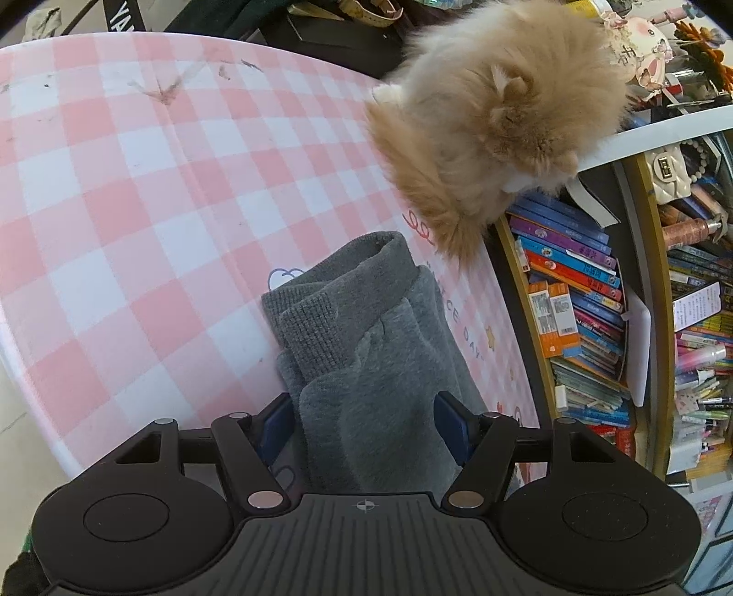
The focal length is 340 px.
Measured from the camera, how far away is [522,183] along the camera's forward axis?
14.02 inches

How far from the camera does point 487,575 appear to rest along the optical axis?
3.9cm

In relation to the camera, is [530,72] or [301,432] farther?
[530,72]

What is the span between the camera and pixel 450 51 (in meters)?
0.259

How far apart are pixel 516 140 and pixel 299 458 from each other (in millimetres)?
333

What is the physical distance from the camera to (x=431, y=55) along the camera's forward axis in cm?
28.8

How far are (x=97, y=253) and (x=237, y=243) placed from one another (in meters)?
0.072

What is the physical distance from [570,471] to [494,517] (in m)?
0.024

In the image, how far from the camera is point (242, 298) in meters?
0.154

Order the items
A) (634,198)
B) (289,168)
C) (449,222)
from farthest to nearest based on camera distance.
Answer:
(634,198)
(449,222)
(289,168)

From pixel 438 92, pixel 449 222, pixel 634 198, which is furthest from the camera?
pixel 634 198

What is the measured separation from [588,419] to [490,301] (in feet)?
1.635

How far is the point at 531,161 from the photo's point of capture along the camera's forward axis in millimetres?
304

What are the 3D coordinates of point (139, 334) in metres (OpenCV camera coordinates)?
(-0.087, 0.007, 0.110)

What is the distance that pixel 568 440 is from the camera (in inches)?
2.99

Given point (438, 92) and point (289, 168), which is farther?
point (438, 92)

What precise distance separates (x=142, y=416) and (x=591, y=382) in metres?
0.819

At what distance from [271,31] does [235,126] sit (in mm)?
186

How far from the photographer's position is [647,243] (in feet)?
1.580

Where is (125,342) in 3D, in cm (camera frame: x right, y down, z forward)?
(-9.0, 0.9, 10.5)

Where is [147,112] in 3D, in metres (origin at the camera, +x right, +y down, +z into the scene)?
(-0.109, -0.101, 0.121)

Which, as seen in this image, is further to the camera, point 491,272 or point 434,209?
point 491,272

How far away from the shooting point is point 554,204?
546mm
